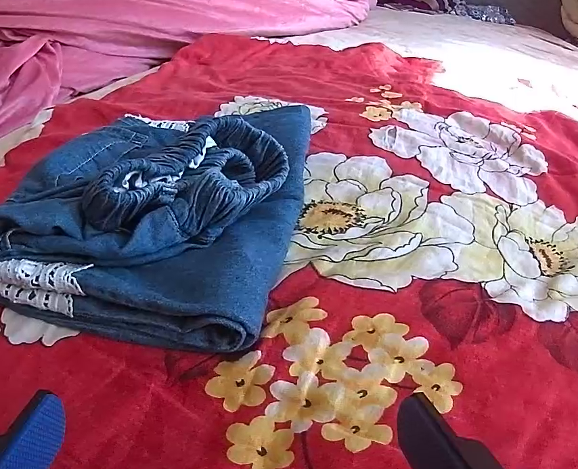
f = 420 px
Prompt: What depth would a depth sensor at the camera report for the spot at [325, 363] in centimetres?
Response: roughly 17.5 centimeters

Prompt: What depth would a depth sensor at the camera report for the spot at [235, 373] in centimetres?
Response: roughly 17.2 centimeters

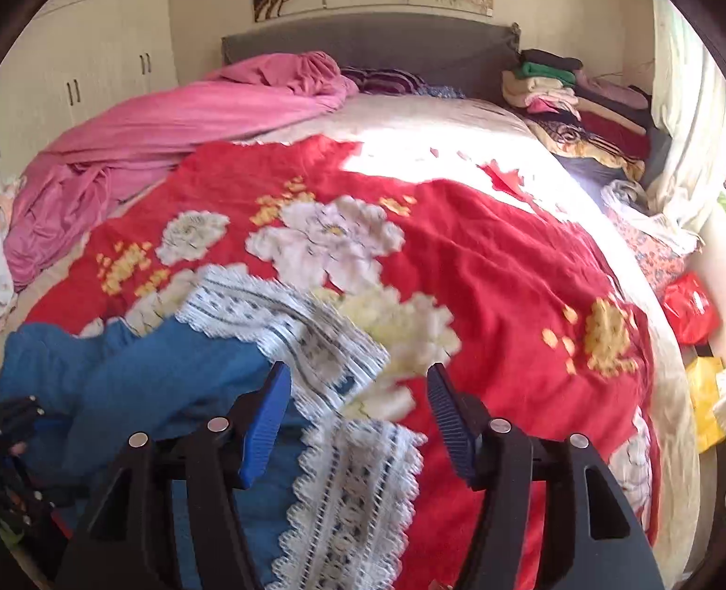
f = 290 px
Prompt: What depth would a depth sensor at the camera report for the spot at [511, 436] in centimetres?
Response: roughly 6.8 centimeters

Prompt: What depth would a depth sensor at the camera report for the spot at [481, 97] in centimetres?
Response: roughly 141.7 centimeters

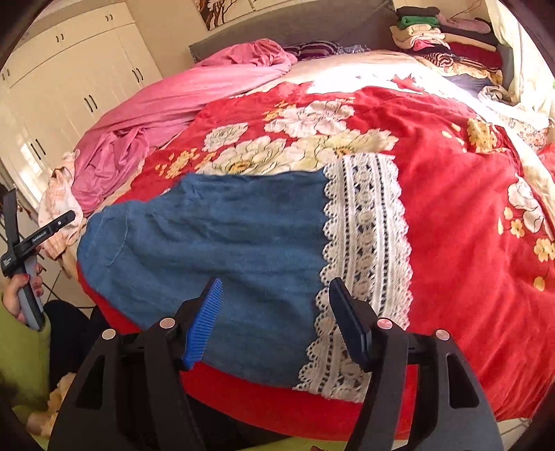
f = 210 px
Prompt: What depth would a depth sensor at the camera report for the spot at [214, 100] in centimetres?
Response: roughly 73.7 centimeters

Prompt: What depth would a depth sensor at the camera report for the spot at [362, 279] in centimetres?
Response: roughly 13.6 centimeters

